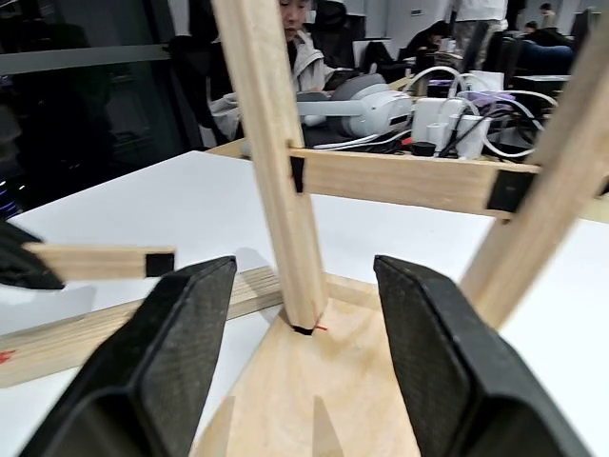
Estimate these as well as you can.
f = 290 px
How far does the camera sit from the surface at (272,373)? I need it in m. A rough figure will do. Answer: ~0.18 meters.
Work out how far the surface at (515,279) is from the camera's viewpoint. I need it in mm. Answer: ~145 millimeters.
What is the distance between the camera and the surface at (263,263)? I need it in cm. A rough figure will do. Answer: ~31 centimeters.
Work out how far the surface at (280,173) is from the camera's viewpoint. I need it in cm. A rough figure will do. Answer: ~16 centimeters.
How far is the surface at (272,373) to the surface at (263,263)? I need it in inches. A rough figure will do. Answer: ~6 inches.
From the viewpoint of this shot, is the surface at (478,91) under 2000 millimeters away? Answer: Yes.
